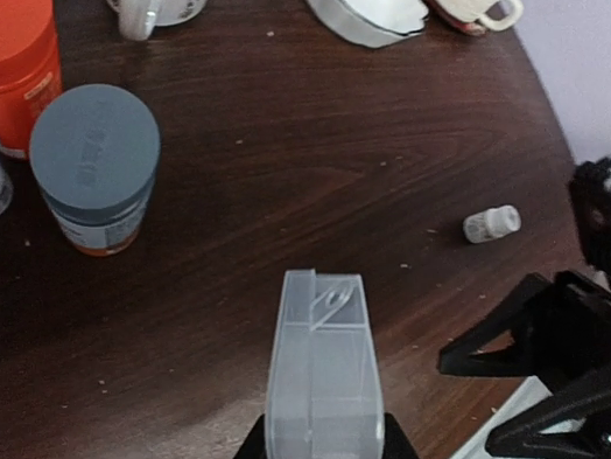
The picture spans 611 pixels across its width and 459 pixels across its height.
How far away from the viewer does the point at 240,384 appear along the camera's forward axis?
23.9cm

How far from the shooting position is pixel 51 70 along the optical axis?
15.3 cm

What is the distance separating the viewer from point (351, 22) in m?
0.320

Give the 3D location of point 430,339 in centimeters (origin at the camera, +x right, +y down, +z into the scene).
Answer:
(10.8, 9.5, 31.9)

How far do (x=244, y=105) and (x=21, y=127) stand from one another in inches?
6.42

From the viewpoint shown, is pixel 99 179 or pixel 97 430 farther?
pixel 97 430

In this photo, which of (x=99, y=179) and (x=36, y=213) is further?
(x=36, y=213)

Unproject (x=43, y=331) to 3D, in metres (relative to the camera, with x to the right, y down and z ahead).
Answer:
(-0.154, 0.059, 0.190)

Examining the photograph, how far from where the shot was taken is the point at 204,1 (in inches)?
10.57

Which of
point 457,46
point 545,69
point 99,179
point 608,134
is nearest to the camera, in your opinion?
point 99,179

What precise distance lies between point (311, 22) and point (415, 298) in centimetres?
27.0

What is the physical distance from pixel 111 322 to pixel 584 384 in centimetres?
24.8

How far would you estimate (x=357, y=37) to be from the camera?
34.1cm

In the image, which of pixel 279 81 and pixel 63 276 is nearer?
pixel 63 276

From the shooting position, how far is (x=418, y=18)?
1.161 ft

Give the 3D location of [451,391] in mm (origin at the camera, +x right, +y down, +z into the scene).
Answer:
(132, 147, 318)

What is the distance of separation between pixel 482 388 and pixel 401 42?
375 mm

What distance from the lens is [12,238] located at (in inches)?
7.54

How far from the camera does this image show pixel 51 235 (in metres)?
0.204

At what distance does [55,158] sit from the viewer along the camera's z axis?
0.394ft

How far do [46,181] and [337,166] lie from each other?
0.754 ft

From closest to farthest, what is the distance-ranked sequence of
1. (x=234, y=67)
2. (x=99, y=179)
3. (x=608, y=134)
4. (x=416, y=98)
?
(x=99, y=179) < (x=234, y=67) < (x=416, y=98) < (x=608, y=134)

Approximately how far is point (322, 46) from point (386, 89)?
76mm
